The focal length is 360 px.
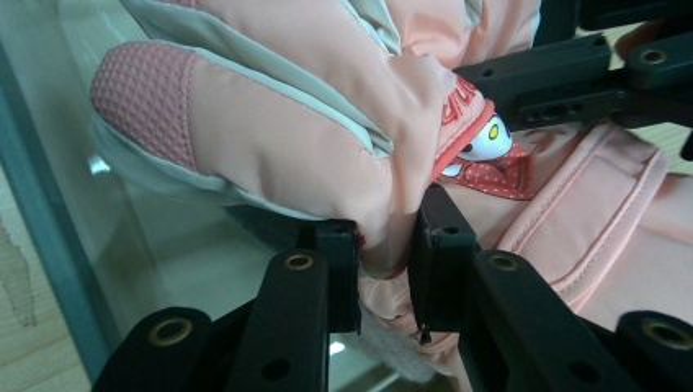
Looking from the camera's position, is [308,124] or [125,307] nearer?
[308,124]

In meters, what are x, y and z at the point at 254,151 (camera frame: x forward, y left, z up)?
(0.077, 0.020, 0.010)

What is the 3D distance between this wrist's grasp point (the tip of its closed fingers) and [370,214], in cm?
2.9

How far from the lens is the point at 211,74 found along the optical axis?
2.90 inches

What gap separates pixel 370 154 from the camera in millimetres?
81

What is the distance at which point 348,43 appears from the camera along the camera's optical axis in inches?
2.95

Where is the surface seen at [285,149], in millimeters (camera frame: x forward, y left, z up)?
(77, 13, 10)

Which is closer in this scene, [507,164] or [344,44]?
[344,44]

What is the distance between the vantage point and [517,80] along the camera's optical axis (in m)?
0.132

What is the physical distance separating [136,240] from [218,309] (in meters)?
0.043

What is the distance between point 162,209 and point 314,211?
0.096 m

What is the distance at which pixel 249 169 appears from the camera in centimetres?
7.8

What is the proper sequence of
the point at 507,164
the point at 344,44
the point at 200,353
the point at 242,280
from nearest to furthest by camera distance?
the point at 200,353 < the point at 344,44 < the point at 507,164 < the point at 242,280

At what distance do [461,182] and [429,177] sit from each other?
3.8 cm

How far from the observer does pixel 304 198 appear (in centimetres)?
8.0

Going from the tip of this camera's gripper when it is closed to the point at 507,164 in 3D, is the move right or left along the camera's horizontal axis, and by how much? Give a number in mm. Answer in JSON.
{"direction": "right", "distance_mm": 48}

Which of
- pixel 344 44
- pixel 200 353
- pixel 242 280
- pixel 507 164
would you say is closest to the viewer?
pixel 200 353

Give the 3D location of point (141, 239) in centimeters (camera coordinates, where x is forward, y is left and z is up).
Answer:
(14.3, 8.2, -1.8)

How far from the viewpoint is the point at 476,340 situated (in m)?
0.071

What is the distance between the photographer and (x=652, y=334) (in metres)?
0.057

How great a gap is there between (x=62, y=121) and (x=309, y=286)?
137mm

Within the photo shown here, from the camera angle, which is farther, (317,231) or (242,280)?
(242,280)

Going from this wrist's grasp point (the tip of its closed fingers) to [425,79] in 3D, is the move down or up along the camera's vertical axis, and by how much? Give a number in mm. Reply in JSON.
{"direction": "up", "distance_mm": 34}

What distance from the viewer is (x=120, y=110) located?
72 millimetres

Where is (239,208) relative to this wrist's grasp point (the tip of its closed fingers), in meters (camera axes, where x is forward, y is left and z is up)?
(0.046, 0.058, 0.001)

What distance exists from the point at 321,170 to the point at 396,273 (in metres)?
0.039

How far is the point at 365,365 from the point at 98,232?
12.8 centimetres
